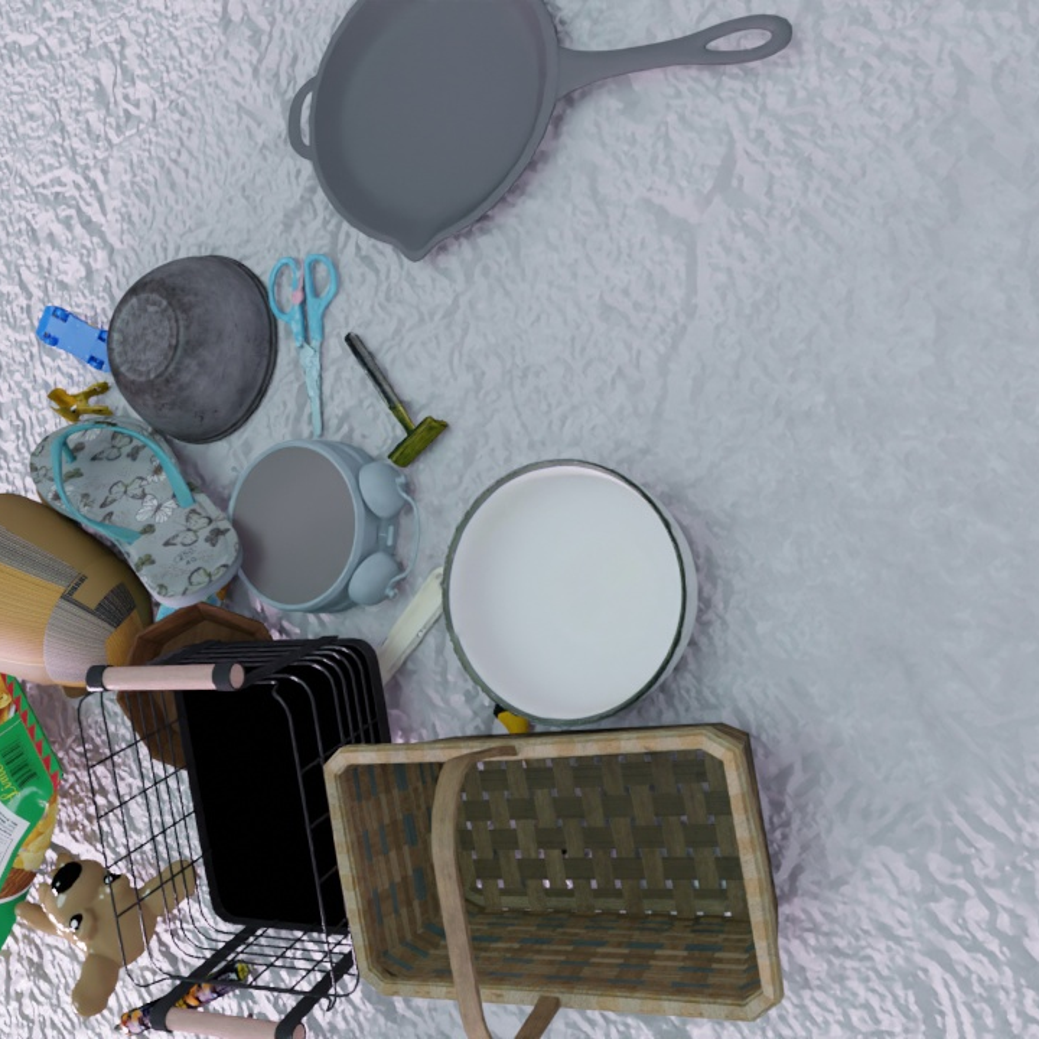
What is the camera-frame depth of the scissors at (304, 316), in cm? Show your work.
Opposite edges: (328, 256), (310, 436)
Actual size parallel to the image plane: about 13.0 cm
Size in the image = sqrt((328 - 310)^2 + (436 - 256)^2) = 181 px
Focal length: about 1320 px
Distance = focal length * actual size / size in the image = 1320 * 13.0 / 181 = 94.8 cm
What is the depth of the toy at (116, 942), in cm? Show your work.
Opposite edges: (190, 860), (76, 1010)
Actual size parallel to the image plane: about 14.2 cm
Size in the image = sqrt((190 - 76)^2 + (1010 - 860)^2) = 188 px
Distance = focal length * actual size / size in the image = 1320 * 14.2 / 188 = 99.7 cm
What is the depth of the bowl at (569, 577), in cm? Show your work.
Opposite edges: (569, 460), (569, 727)
Actual size parallel to the image plane: about 15.7 cm
Size in the image = 727 - 460 = 267 px
Distance = focal length * actual size / size in the image = 1320 * 15.7 / 267 = 77.6 cm
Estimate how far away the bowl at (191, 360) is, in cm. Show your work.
Opposite edges: (194, 256), (194, 444)
Actual size parallel to the image plane: about 14.1 cm
Size in the image = 444 - 256 = 188 px
Distance = focal length * actual size / size in the image = 1320 * 14.1 / 188 = 99.0 cm
